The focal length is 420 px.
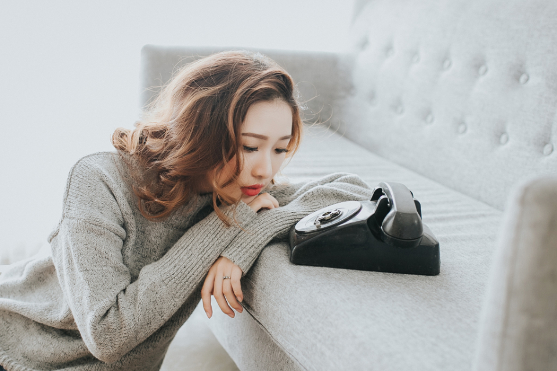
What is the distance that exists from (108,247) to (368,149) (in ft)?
4.27

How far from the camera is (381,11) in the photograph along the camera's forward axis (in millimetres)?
1811

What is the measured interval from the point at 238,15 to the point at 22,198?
1278 millimetres

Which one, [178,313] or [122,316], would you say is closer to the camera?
[122,316]

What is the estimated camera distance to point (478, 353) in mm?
434

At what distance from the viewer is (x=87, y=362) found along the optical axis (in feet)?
2.72

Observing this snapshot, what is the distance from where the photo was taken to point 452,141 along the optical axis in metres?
1.42

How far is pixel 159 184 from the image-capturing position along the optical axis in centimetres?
85

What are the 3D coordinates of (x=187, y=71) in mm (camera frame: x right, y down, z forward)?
(-194, -245, 889)

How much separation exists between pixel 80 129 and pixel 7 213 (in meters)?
0.42

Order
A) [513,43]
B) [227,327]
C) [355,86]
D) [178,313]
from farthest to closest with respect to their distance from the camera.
[355,86] > [513,43] > [227,327] > [178,313]

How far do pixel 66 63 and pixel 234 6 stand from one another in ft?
2.77

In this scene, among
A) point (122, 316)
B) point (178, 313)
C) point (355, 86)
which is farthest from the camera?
point (355, 86)

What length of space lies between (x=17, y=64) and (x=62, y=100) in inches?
7.5

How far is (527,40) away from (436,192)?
0.51m

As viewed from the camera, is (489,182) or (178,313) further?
(489,182)

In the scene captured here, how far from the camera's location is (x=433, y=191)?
1.34 meters

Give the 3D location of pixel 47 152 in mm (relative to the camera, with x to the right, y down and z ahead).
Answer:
(-920, -130, 1654)

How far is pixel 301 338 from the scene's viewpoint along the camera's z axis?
0.64 m

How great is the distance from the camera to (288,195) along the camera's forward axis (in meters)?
0.98

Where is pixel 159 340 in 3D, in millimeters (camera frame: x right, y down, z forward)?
(-233, 303, 812)

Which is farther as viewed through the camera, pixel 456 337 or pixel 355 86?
pixel 355 86

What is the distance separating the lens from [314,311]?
2.06ft
